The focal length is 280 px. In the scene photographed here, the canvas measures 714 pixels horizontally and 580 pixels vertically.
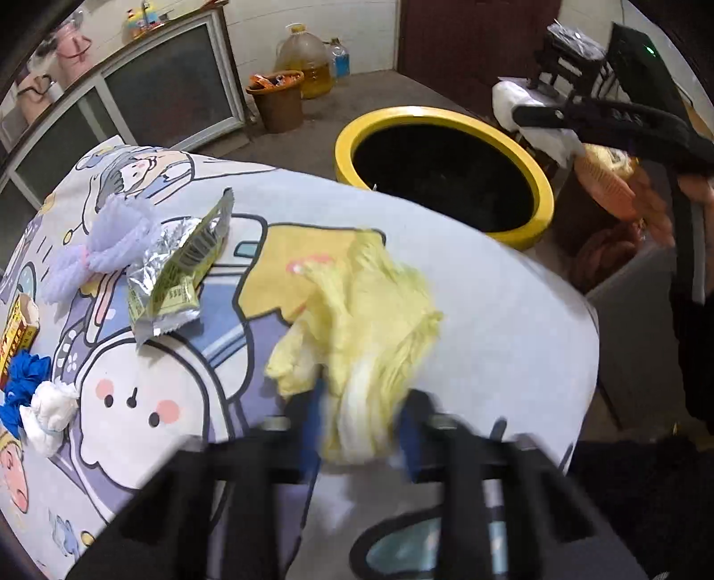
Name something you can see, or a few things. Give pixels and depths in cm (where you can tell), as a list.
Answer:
- purple foam net (107,246)
- white wad (49,411)
- foil snack wrapper (183,268): 13.4 cm
- cartoon-print table (491,312): 13.8 cm
- bin (542,188): 26.0 cm
- blue scrap (22,388)

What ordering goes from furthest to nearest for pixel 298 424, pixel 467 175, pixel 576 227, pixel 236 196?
pixel 576 227, pixel 467 175, pixel 236 196, pixel 298 424

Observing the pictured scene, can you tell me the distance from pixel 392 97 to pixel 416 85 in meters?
0.32

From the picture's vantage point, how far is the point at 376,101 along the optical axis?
47.62 inches

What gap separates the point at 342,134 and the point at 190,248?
0.795 ft

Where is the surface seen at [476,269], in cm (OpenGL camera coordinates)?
(7.1, 2.0, -15.0)

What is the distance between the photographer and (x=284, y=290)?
0.15m

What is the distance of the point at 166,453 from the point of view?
0.368ft

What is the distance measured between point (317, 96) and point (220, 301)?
162.8 cm

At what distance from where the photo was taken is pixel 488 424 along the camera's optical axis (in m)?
0.11

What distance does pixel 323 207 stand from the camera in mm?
177

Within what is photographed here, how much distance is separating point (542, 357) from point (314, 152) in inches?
44.51

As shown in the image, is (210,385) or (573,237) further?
(573,237)

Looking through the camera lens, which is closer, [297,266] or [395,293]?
[395,293]

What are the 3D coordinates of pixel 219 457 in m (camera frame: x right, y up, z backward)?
(-0.040, -0.045, -0.064)

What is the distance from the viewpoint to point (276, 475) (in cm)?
6.3

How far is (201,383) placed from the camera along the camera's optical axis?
131 millimetres

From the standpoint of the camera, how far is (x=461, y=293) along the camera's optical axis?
14.3 centimetres
